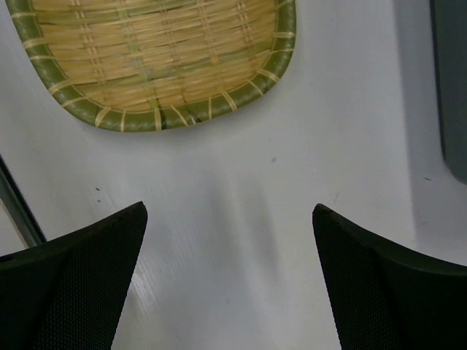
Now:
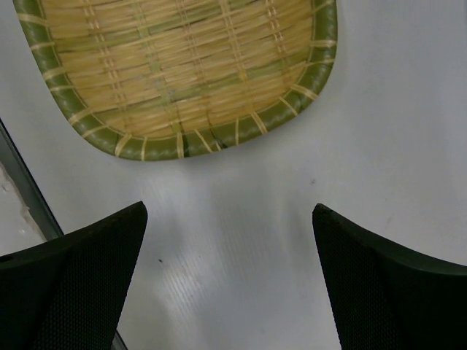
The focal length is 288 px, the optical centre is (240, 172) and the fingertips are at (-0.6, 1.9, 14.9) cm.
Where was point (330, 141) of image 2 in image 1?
[289, 121]
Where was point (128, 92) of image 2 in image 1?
[107, 68]
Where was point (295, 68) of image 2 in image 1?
[261, 55]
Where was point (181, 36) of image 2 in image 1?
[158, 21]
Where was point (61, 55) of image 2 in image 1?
[42, 26]
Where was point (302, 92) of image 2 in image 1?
[267, 76]
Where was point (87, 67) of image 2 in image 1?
[68, 41]
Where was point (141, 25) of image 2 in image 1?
[120, 7]
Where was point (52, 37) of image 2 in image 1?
[34, 8]
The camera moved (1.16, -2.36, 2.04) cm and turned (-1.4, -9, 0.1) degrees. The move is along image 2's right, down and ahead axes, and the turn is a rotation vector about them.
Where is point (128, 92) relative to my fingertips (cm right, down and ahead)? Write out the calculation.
Same point in image 1: (107, 68)
Lens distortion: small
Corrected for the turn = (107, 68) rotated by (1.4, 9, -0.1) degrees = (157, 66)
Parallax in x = 157 - 128 = 29 px
Pixels from centre = 157 - 240 = -83 px
Depth = (focal length * move right - pixels from centre * move ahead) / parallax = (288 * 1.16 - (-83) * 2.04) / 29 = (334.08 - (-169.32)) / 29 = 503.4 / 29 = 17.4 cm
Right of the camera = (x - centre x) * depth / focal length = (128 - 240) * 17.4 / 288 = -6.8 cm
Down from the camera = (y - centre y) * depth / focal length = (92 - 172) * 17.4 / 288 = -4.8 cm
From the fingertips = (right, down, depth) - fingertips = (-6.8, -4.8, 17.4) - (-0.6, 1.9, 14.9) = (-6.2, -6.7, 2.5) cm
Between the fingers? no
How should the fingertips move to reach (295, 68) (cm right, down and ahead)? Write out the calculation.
Same point in image 1: (261, 55)
Lens distortion: small
Corrected for the turn = (261, 55) rotated by (1.4, 9, -0.1) degrees = (308, 44)
Parallax in y = 44 - 68 = -24 px
Pixels from centre = 44 - 172 = -128 px
Depth = (focal length * move down - pixels from centre * move ahead) / parallax = (288 * (-2.36) - (-128) * 2.04) / (-24) = (-679.68 - (-261.12)) / (-24) = -418.56 / (-24) = 17.4 cm
Right of the camera = (x - centre x) * depth / focal length = (295 - 240) * 17.4 / 288 = 3.3 cm
Down from the camera = (y - centre y) * depth / focal length = (68 - 172) * 17.4 / 288 = -6.3 cm
From the fingertips = (right, down, depth) - fingertips = (3.3, -6.3, 17.4) - (-0.6, 1.9, 14.9) = (3.9, -8.2, 2.5) cm
Between the fingers? no
